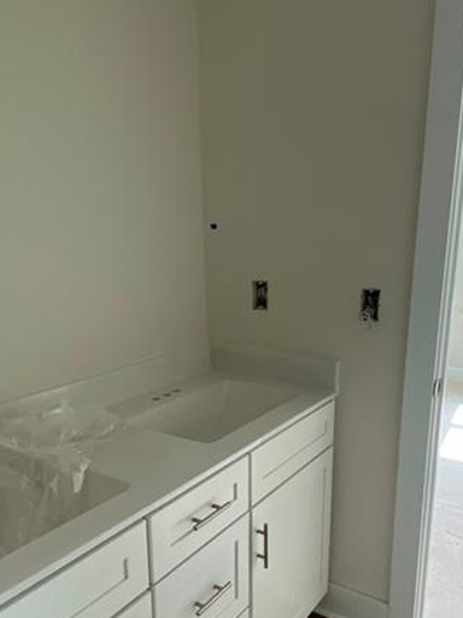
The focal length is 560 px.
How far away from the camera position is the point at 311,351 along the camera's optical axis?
6.41ft

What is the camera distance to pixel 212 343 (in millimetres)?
2201

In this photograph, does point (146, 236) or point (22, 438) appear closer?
point (22, 438)

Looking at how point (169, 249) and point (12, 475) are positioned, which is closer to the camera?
point (12, 475)

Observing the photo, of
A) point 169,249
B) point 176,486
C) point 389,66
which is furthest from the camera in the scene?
point 169,249

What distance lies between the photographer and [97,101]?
1.75 m

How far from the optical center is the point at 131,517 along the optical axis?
1083 mm

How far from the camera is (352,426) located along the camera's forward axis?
1895mm

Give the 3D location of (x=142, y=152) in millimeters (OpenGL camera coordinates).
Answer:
(-281, 491, -1912)

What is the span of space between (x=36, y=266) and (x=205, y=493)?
0.79m

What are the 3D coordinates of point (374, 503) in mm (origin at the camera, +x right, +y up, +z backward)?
(509, -695, -1875)

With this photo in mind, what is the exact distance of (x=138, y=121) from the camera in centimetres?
189

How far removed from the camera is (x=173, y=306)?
6.73ft

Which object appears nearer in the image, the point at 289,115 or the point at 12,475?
the point at 12,475

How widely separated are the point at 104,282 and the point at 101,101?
52 cm

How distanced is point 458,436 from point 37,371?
3109 millimetres

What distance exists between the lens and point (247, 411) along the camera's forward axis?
76.5 inches

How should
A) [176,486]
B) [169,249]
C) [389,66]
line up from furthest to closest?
[169,249], [389,66], [176,486]

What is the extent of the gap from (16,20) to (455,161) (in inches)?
47.1

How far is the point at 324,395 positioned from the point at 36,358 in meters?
0.92

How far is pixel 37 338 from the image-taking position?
5.26 ft

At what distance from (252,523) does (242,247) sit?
1.00 metres

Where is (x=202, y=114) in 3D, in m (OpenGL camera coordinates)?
(-0.10, 0.68, -2.11)
